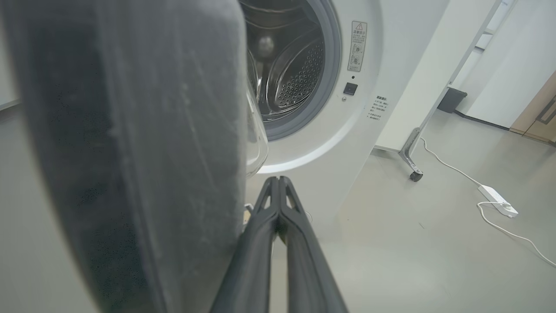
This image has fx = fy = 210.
camera-to-point 402,188 distance ... 41 inches
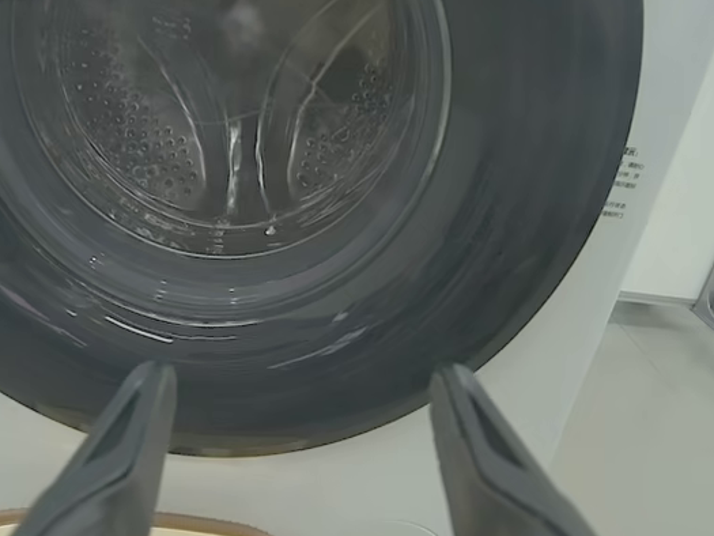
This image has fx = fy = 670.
camera-to-point 80,219 distance ... 18 inches
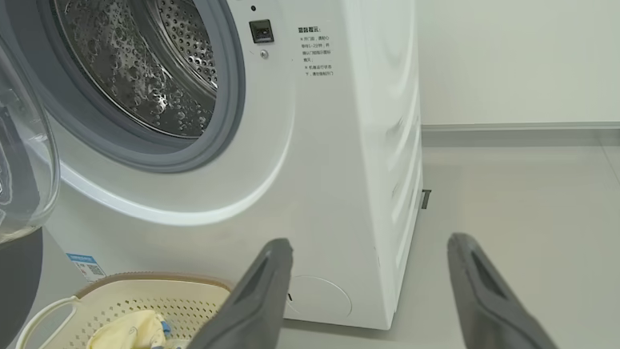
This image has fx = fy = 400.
camera-to-point 607,263 distance ... 25 inches
